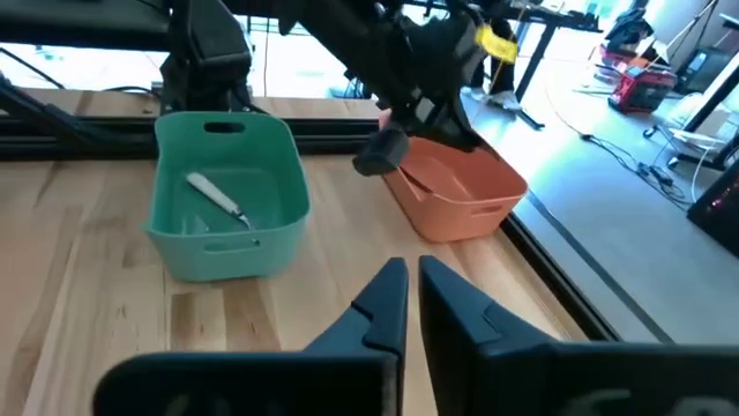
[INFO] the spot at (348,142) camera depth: 0.58 metres
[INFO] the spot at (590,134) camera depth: 3.09 metres
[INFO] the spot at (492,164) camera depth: 0.52 metres
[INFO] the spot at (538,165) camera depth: 2.52 metres
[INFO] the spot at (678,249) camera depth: 2.11 metres
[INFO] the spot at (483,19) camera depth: 0.30 metres
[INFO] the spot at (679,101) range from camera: 3.69 metres
